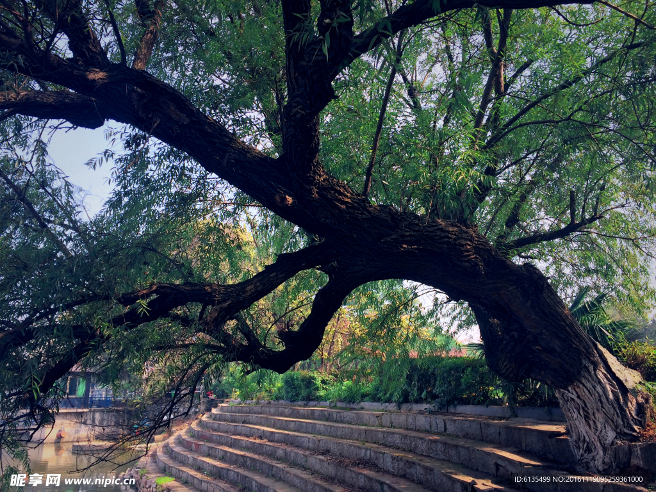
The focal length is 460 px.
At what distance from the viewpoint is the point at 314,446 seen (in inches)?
380

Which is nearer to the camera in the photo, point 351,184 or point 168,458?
point 351,184

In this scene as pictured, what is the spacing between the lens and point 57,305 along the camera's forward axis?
3684mm

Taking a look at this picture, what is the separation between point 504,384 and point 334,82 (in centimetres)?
492

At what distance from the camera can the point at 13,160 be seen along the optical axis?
201 inches

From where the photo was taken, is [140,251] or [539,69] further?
[539,69]

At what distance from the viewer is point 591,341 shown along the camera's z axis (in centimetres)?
496

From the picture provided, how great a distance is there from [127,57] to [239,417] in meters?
12.6

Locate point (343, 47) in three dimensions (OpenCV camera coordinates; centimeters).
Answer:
(12, -149, 345)

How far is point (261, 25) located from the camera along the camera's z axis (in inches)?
226

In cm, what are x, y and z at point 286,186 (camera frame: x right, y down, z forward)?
(-40, -56, 435)

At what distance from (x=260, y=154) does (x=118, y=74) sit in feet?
4.71

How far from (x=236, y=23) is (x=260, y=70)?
131 cm

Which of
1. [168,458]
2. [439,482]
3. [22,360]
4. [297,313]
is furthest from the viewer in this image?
[168,458]

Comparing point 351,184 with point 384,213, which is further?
point 351,184

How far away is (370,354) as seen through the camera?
7.27 meters

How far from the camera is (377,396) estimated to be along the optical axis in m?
10.8

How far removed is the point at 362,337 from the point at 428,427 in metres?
2.32

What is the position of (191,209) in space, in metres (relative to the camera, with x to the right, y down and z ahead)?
(-1.73, -0.47, 5.86)

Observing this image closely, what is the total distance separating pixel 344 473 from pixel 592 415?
4358 millimetres

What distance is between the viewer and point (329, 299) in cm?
536

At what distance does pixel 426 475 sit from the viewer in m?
6.20

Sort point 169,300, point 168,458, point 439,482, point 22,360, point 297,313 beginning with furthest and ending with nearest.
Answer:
point 168,458, point 297,313, point 439,482, point 169,300, point 22,360
